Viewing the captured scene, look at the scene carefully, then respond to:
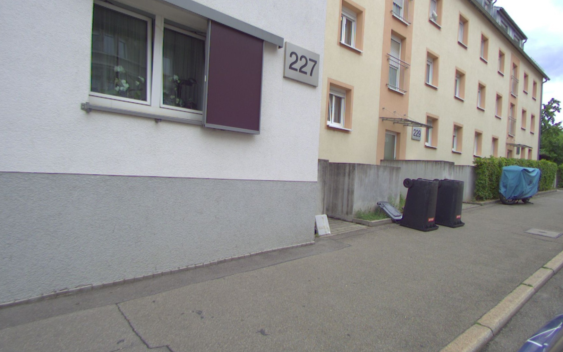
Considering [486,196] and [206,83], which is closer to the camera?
[206,83]

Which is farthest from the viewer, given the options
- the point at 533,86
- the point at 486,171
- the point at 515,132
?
the point at 533,86

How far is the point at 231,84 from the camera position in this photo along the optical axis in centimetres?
431

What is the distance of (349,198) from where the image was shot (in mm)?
7723

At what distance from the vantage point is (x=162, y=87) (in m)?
4.53

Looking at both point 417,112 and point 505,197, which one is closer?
point 505,197

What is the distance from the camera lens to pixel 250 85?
453 cm

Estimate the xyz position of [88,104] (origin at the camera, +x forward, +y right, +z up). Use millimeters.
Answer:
(3263, -1898, 673)

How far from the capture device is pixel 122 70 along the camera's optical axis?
3.83 m

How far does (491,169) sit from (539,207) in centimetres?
180

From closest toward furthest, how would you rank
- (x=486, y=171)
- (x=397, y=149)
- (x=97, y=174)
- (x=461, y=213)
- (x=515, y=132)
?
1. (x=97, y=174)
2. (x=461, y=213)
3. (x=486, y=171)
4. (x=397, y=149)
5. (x=515, y=132)

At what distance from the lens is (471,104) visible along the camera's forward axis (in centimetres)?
1849

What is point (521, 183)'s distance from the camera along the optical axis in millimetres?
12521

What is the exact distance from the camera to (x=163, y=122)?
383 cm

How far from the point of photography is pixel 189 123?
13.3 ft

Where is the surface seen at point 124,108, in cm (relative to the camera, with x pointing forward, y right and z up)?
(362, -170, 70)

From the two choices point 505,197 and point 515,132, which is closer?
point 505,197

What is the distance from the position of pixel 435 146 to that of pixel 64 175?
15525 mm

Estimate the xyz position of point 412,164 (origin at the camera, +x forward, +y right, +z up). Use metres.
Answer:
(11.01, 4.06, 0.34)

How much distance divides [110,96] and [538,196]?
17.9 meters

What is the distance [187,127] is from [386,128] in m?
10.3

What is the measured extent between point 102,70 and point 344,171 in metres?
5.36

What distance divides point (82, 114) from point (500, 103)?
2518 centimetres
